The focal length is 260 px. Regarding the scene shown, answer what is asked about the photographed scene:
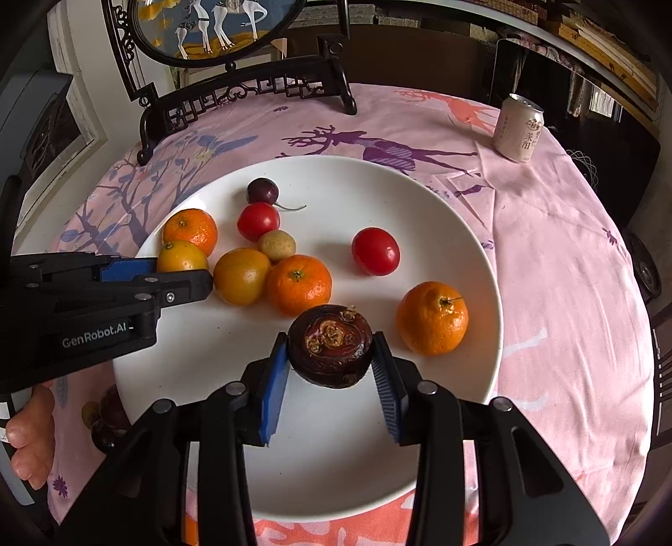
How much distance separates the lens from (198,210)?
0.570 feet

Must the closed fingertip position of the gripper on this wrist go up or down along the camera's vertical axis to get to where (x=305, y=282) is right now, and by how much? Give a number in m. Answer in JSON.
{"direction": "up", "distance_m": 0.032}

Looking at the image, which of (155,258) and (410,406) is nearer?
(410,406)

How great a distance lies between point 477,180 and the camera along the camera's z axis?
230 mm

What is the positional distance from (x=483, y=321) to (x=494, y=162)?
0.804 ft

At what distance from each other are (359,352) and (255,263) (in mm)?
81

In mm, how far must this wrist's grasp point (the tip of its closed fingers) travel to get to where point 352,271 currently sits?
62

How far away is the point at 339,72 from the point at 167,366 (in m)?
0.44

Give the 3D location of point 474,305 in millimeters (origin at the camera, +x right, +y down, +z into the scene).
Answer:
(84, 19, 136)

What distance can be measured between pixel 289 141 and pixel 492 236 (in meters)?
0.26

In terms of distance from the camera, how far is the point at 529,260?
175mm

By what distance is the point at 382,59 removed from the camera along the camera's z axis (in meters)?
0.73

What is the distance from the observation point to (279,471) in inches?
4.10

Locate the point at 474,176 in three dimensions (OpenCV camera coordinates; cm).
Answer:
(15.4, -10.6, 23.5)

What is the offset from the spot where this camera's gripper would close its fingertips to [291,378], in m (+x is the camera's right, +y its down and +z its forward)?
(-0.025, 0.024, 0.010)

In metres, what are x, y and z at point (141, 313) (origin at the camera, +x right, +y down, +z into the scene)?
(-0.068, 0.014, 0.073)

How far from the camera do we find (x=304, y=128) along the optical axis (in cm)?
31.4

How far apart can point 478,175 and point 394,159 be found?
0.314ft

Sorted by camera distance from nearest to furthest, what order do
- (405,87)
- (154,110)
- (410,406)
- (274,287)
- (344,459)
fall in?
1. (410,406)
2. (344,459)
3. (274,287)
4. (154,110)
5. (405,87)

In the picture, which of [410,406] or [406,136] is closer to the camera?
[410,406]

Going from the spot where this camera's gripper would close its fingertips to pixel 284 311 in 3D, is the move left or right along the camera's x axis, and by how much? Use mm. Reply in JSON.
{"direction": "left", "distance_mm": 29}

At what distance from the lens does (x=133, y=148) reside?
376mm

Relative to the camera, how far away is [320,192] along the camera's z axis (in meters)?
0.21

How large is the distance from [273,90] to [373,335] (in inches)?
17.39

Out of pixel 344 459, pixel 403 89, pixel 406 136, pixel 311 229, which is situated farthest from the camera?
pixel 403 89

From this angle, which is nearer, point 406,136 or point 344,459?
point 344,459

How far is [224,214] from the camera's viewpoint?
0.673 feet
